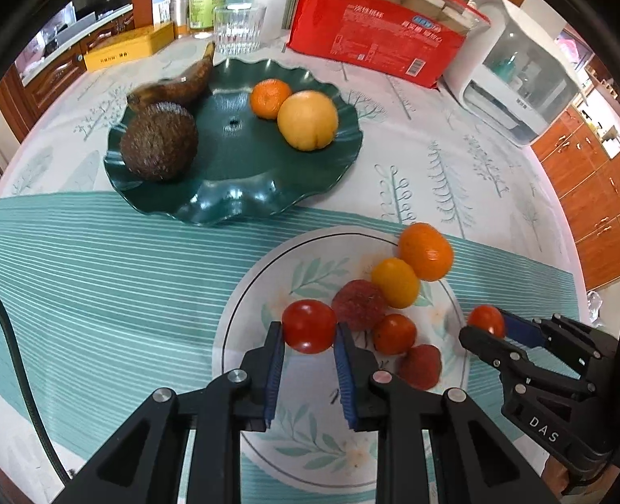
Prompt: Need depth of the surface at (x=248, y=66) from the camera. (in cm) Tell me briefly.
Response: Around 23.3 centimetres.

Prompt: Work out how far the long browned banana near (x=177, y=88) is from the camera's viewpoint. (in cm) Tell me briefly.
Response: About 16.5 centimetres from the camera.

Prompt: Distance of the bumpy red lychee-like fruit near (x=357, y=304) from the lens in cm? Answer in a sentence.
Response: I'd estimate 14.2 centimetres.

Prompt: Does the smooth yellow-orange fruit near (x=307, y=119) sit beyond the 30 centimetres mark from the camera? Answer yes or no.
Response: No.

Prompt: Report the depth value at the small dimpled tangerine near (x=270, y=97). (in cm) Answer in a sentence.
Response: It's 19.0 centimetres away.

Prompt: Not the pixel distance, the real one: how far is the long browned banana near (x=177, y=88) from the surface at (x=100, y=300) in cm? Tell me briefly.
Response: Somewhere around 18.9 centimetres.

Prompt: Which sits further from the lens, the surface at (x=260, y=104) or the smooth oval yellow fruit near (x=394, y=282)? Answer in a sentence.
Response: The surface at (x=260, y=104) is farther.

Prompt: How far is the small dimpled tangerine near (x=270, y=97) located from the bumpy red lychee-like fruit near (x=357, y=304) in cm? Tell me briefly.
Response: Somewhere around 18.7 centimetres.

